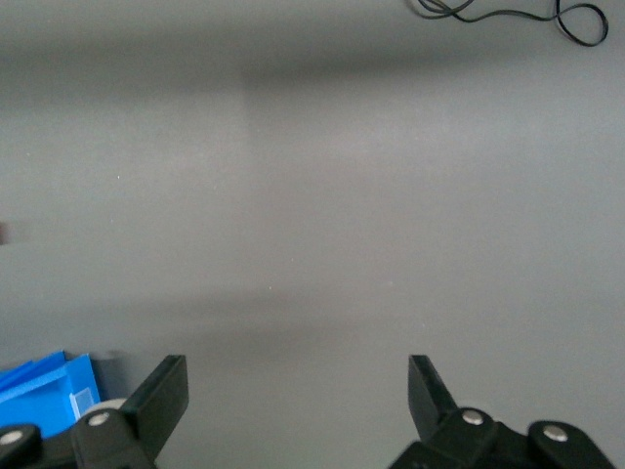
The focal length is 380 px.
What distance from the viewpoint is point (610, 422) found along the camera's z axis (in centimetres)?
61.4

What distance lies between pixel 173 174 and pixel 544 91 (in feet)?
1.870

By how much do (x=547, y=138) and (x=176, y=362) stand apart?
0.606 m

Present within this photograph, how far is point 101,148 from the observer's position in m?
0.586

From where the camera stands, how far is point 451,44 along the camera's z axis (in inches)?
21.45

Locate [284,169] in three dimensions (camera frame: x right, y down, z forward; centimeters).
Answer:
(-4.6, -10.2, 57.9)

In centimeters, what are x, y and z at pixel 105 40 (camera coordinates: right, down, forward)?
(-31.5, -29.4, 56.3)

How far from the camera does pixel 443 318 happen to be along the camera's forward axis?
60.1 centimetres

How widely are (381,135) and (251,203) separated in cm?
22.3

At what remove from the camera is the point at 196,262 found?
60.5 centimetres

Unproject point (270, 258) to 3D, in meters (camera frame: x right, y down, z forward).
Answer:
(-0.071, 0.035, 0.599)

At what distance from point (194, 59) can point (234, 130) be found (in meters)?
0.120

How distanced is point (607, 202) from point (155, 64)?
0.713 metres

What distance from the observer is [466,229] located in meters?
0.580

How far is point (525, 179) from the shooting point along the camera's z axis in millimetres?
566

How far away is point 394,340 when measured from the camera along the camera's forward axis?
61.0cm

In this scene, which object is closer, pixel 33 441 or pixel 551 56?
pixel 33 441

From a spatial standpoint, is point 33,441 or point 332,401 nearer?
point 33,441

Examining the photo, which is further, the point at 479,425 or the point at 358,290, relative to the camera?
the point at 358,290

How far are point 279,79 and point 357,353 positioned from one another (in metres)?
0.444

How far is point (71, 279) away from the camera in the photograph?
2.028ft
